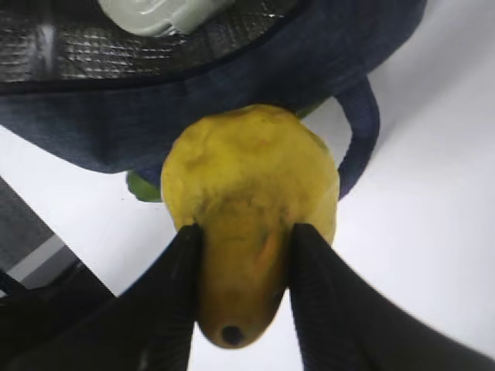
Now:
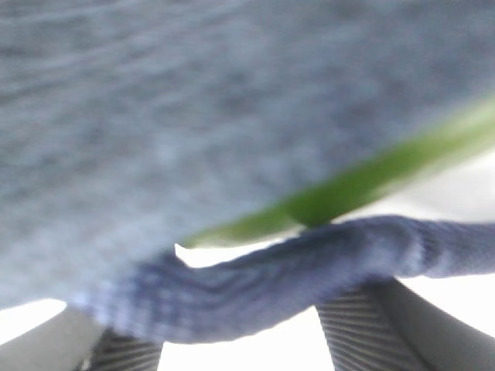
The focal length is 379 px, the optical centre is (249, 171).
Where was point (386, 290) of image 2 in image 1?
on the gripper
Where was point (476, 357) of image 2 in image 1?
on the gripper
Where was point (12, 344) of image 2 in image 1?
on the gripper
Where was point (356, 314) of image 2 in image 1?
on the gripper
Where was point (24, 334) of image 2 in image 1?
on the gripper
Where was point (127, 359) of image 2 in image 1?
on the gripper
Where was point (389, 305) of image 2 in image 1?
on the gripper
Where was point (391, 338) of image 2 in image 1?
on the gripper
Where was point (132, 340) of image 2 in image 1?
on the gripper
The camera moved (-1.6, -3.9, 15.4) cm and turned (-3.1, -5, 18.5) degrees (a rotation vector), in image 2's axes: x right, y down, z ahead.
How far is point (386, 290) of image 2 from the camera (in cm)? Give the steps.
In image 1: it moves with the camera, so can't triangulate
Estimated depth ≈ 8.2 cm
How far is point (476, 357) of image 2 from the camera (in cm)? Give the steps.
In image 1: it moves with the camera, so can't triangulate
Estimated depth ≈ 5.8 cm
